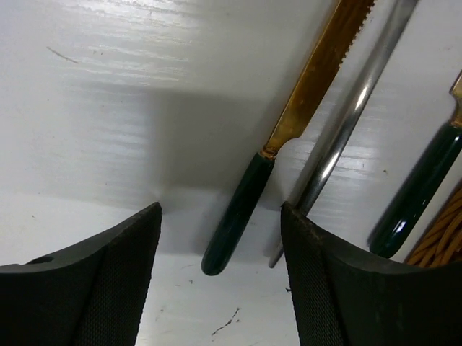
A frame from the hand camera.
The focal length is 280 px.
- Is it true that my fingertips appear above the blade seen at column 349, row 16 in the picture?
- No.
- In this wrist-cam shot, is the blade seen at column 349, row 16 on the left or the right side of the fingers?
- Looks like right.
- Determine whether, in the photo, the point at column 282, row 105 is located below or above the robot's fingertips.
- In the photo, the point at column 282, row 105 is above the robot's fingertips.
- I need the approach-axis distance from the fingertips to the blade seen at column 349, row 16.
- Something like 0.028m.
